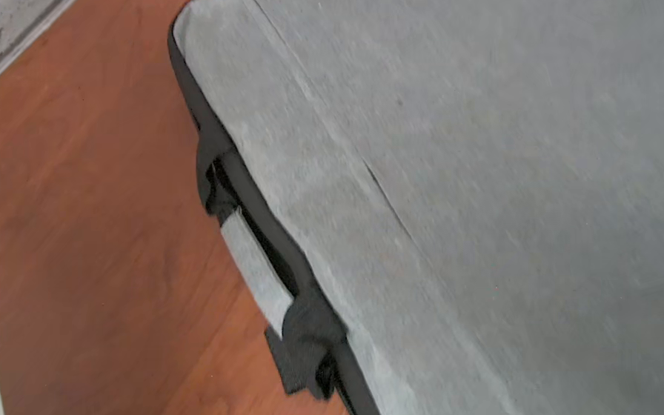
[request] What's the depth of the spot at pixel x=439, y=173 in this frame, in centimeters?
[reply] 29.7 centimeters
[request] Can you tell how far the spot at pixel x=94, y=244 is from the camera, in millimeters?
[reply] 364 millimeters
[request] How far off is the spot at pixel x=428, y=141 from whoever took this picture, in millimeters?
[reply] 306 millimeters
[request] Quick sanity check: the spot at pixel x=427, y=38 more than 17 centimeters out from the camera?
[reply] Yes
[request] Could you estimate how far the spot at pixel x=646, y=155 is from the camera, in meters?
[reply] 0.287 meters
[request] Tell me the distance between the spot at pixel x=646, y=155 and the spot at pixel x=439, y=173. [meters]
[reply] 0.114 meters
